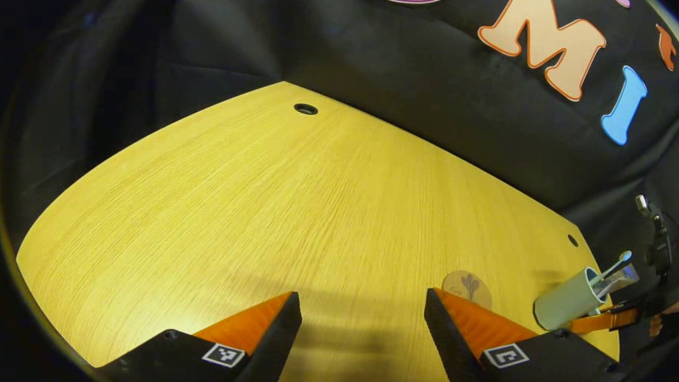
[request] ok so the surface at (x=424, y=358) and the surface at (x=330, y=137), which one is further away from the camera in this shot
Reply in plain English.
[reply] Of the surface at (x=424, y=358) and the surface at (x=330, y=137), the more distant from the viewpoint is the surface at (x=330, y=137).
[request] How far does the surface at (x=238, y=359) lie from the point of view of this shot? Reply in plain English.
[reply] Relative to the camera, the surface at (x=238, y=359) sits at a depth of 6.5 cm.
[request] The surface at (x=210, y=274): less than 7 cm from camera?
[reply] nope
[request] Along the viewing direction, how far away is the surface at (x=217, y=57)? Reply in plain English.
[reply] The surface at (x=217, y=57) is at a depth of 50.0 cm.
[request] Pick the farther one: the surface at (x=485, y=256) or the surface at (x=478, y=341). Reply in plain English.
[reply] Between the surface at (x=485, y=256) and the surface at (x=478, y=341), the object deeper in the scene is the surface at (x=485, y=256).
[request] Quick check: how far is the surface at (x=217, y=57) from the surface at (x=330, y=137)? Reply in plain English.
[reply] The estimated distance from the surface at (x=330, y=137) to the surface at (x=217, y=57) is 40.7 cm.
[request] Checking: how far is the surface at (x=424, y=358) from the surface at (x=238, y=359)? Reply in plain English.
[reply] Straight-line distance, the surface at (x=424, y=358) to the surface at (x=238, y=359): 19.3 cm.
